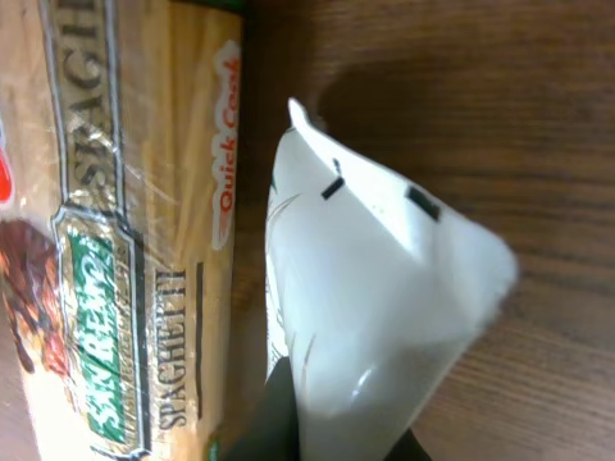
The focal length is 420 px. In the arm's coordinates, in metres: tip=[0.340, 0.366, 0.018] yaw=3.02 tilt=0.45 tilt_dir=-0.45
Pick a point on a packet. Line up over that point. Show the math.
Packet: pixel (101, 77)
Where the gripper would land: (365, 329)
Gap right in the image ≈ -0.048 m
Gap up in the image ≈ 0.066 m
Image right, in the arm's axes = (cos(yaw), sin(yaw)) = (cos(3.02), sin(3.02)) = (-0.993, 0.121)
Image up, in the arm's axes = (-sin(yaw), cos(yaw)) = (-0.121, -0.993)
Move = gap right · image right + gap up · image up = -0.048 · (-0.993, 0.121) + 0.066 · (-0.121, -0.993) = (0.040, -0.071) m
New position = tip + move = (0.340, 0.366) + (0.040, -0.071) = (0.380, 0.295) m
Length of the move = √(0.040² + (-0.071)²) = 0.081 m
Lined up before moving (within 0.02 m)? 0.081 ≥ 0.02, so no
